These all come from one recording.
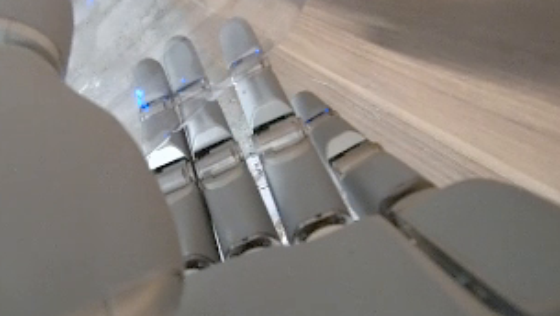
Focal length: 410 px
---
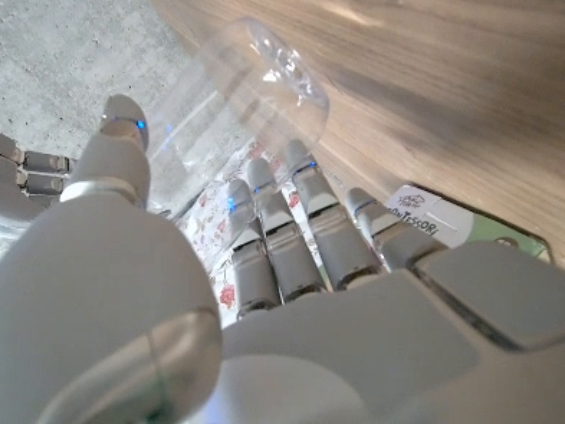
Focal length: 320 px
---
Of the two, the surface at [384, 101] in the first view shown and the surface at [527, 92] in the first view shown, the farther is the surface at [384, 101] in the first view shown.
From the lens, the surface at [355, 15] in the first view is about 21.7 cm away.
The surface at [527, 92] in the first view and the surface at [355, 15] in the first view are 8.1 cm apart.
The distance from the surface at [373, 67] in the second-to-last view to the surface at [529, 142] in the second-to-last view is 8.0 cm.
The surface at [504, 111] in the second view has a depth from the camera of 13.7 cm.
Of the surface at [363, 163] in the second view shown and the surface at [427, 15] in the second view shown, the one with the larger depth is the surface at [363, 163] in the second view shown.
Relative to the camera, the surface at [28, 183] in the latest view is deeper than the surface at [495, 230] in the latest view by 10.9 cm.
